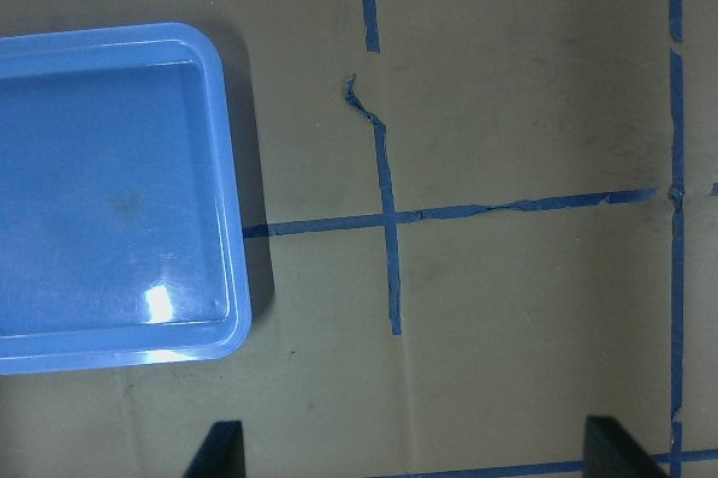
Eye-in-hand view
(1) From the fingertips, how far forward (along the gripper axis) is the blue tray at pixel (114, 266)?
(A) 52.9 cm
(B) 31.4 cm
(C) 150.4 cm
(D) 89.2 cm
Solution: B
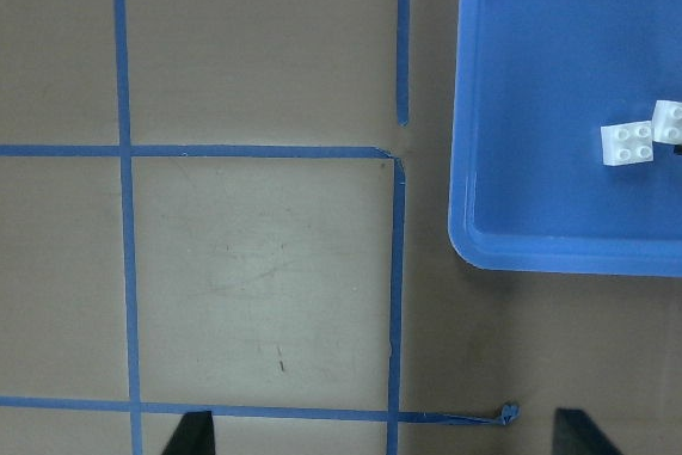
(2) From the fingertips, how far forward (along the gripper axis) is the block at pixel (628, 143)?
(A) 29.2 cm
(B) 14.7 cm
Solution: A
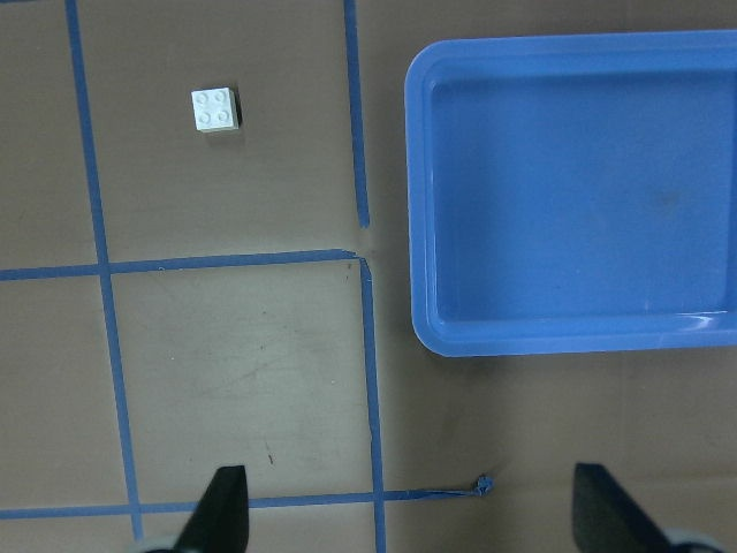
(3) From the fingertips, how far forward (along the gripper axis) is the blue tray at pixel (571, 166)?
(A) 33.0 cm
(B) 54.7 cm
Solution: A
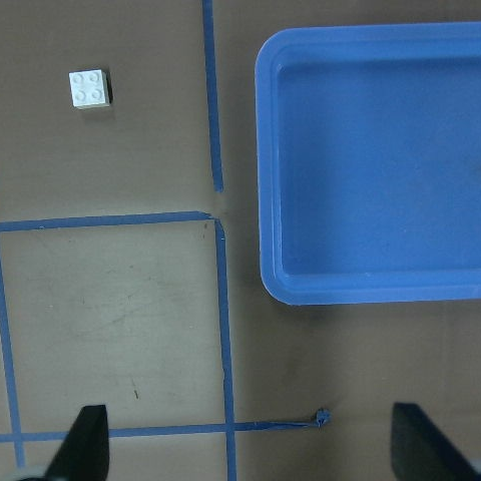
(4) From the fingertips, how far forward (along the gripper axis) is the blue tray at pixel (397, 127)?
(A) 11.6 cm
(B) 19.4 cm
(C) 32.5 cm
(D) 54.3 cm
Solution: C
